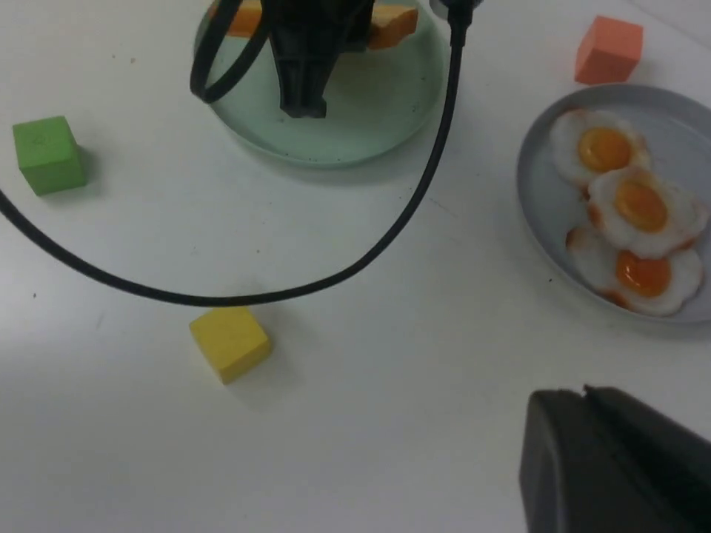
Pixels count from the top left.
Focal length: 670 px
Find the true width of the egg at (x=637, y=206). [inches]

Best guess: 3.2in.

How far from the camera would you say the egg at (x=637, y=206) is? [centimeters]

About 45.7cm.

